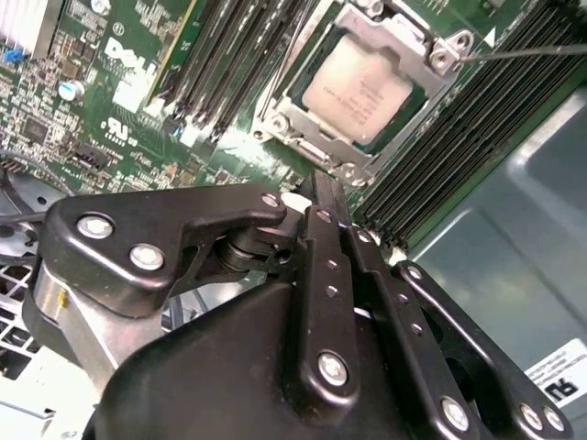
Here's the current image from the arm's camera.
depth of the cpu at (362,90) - 176 millimetres
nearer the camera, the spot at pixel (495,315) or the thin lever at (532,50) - the thin lever at (532,50)
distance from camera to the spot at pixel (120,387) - 51 millimetres
